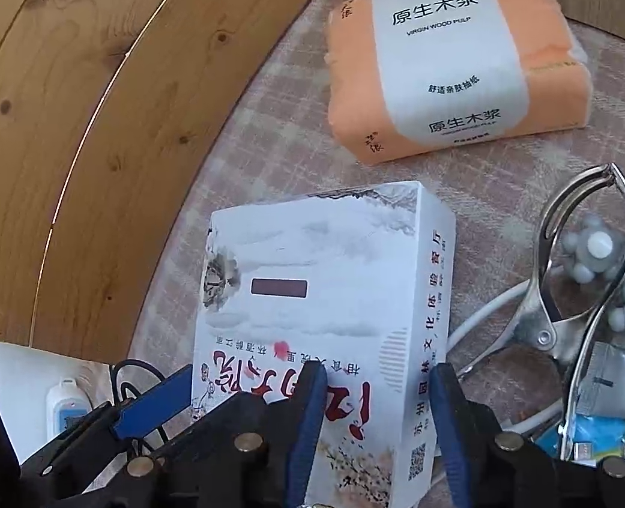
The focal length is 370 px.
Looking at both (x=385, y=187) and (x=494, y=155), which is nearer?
(x=385, y=187)

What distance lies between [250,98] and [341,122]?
0.12 meters

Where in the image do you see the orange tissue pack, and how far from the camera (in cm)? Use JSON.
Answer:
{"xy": [458, 62], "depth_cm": 11.3}

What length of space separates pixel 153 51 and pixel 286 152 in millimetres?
110

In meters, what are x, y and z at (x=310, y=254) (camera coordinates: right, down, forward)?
(-0.001, 0.000, 0.129)

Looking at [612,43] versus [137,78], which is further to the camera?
[137,78]

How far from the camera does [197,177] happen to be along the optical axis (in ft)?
0.81

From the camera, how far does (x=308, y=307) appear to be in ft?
0.41

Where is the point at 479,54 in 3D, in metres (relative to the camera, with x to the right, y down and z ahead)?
(0.056, -0.073, 0.109)

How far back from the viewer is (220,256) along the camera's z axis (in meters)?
0.16

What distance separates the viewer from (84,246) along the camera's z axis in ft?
0.71

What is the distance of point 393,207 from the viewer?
4.39 inches

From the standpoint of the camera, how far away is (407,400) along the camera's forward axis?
0.333ft

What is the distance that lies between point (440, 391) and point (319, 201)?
0.08m

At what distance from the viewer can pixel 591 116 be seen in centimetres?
12.1

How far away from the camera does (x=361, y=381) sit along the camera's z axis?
109mm

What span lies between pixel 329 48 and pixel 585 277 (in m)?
0.14

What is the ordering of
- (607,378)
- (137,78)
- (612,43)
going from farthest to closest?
(137,78)
(612,43)
(607,378)
